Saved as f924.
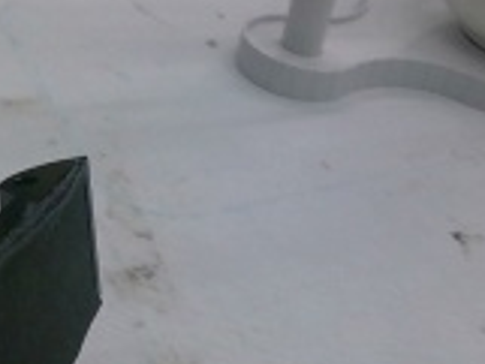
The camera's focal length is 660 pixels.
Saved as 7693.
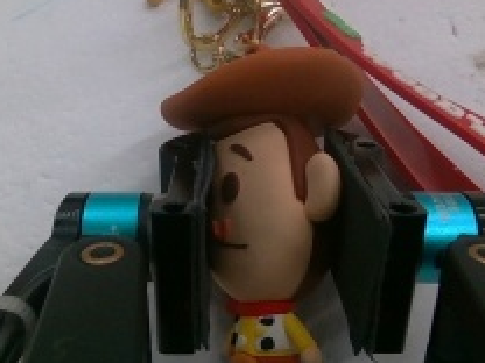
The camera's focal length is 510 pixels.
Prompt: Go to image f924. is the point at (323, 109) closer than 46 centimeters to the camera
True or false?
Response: True.

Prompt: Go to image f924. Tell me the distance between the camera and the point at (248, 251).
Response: The depth of the point at (248, 251) is 21.4 centimeters.

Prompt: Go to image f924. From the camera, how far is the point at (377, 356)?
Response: The z-distance from the camera to the point at (377, 356) is 18.9 centimeters.

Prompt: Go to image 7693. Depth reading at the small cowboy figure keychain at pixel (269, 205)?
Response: Looking through the camera, the small cowboy figure keychain at pixel (269, 205) is about 8.5 centimeters away.

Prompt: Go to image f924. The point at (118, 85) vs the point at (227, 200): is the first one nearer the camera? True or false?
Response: False.

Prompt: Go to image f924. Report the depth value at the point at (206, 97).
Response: The range from the camera to the point at (206, 97) is 28.5 centimeters.

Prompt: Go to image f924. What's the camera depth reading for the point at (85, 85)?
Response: The point at (85, 85) is at a depth of 27.5 centimeters.

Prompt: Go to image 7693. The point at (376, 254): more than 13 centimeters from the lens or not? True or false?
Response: False.

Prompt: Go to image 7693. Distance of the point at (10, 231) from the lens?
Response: The scene depth at the point at (10, 231) is 11.3 centimeters.

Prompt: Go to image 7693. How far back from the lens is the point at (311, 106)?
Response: Measured from the camera, the point at (311, 106) is 9.2 centimeters away.

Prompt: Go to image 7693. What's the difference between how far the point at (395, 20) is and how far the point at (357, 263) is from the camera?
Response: How much farther the point at (395, 20) is than the point at (357, 263) from the camera: 5.8 centimeters.

